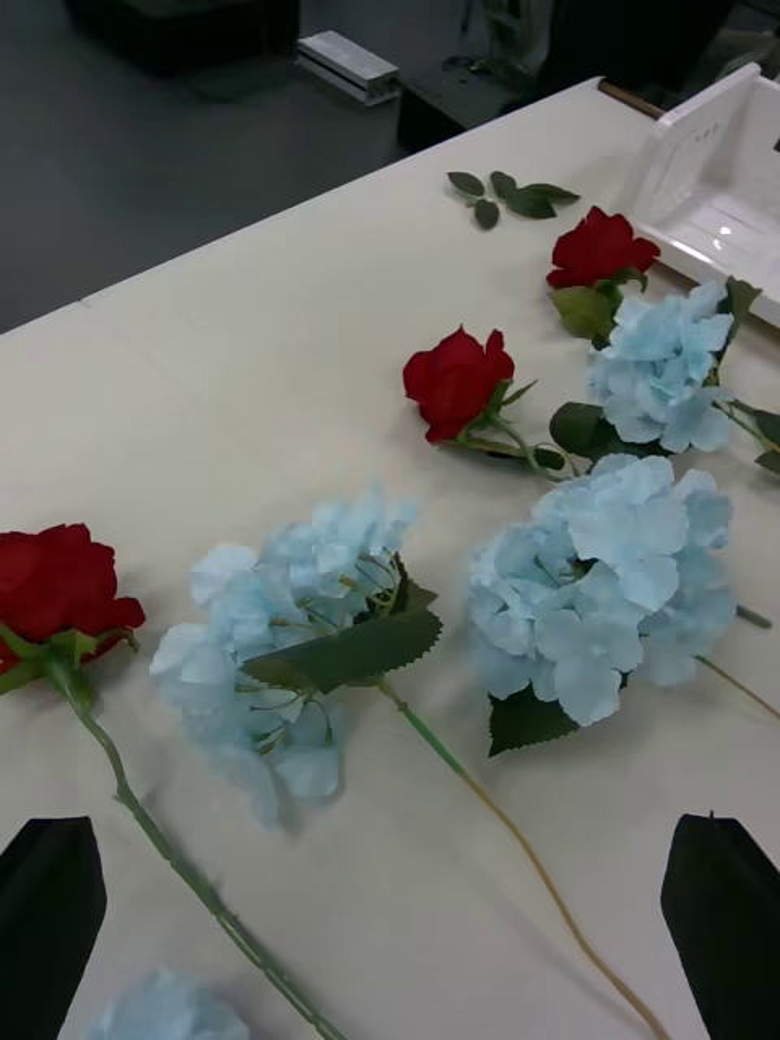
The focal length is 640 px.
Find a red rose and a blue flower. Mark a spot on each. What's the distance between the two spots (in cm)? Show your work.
Red rose: pixel (450, 384), depth: about 45.4 cm
Blue flower: pixel (654, 369), depth: about 48.6 cm
Offset across the image: about 16.0 cm
Depth offset = 48.6 - 45.4 = 3.2 cm
Straight-line distance = sqrt(offset across the image^2 + depth offset^2) = sqrt(16.0^2 + 3.2^2) = 16.3 cm
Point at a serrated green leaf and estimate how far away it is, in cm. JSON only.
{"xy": [519, 720], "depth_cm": 35.6}
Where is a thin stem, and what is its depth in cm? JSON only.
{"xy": [589, 951], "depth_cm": 31.8}
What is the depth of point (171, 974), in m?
0.287
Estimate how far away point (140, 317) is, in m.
0.523
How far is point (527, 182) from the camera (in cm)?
73.7
